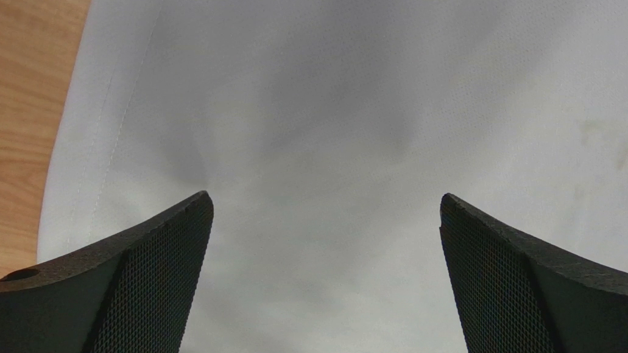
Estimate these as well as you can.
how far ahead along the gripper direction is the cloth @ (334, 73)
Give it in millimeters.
In the gripper's forward direction, the gap from the tips to the cloth @ (334, 73) measures 35 millimeters.

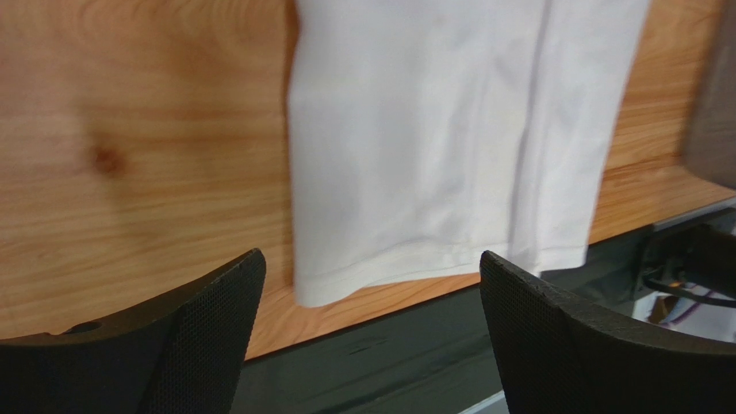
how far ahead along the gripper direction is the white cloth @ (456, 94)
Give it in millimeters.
In the gripper's forward direction, the gap from the tips to the white cloth @ (456, 94) measures 105 millimeters.

